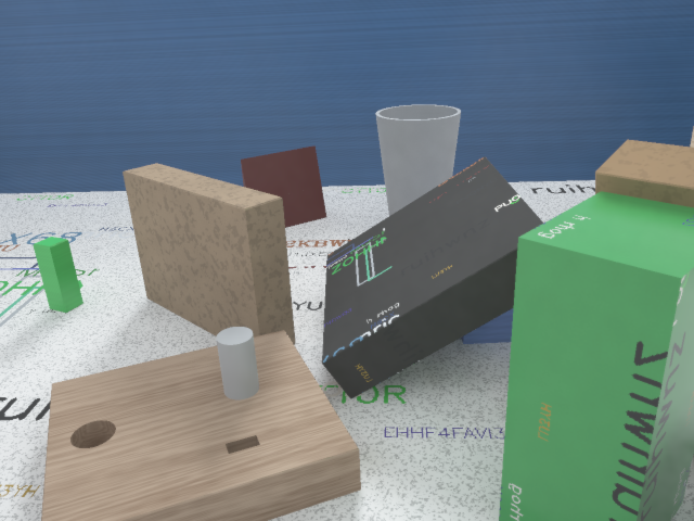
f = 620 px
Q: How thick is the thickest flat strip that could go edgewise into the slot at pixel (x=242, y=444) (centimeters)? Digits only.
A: 0.7
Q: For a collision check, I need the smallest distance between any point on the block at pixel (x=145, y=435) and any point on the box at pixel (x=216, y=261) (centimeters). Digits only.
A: 0.6
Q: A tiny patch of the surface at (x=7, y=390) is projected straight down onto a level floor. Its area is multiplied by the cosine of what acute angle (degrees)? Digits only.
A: 0
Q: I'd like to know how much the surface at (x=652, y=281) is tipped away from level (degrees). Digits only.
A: 90
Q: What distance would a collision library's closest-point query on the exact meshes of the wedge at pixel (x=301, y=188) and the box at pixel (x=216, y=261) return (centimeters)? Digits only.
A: 11.2
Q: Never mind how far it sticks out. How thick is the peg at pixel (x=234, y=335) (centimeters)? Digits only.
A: 1.7
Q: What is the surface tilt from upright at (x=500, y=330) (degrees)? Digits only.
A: 0
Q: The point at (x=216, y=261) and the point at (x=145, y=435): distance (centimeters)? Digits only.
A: 12.1
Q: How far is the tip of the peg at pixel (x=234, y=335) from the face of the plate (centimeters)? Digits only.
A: 3.1
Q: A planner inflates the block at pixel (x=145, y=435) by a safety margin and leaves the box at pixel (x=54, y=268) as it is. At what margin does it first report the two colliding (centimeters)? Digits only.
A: 13.0
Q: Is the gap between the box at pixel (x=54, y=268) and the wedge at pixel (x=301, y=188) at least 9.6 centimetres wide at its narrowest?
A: yes
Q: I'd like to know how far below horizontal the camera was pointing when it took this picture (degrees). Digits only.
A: 23
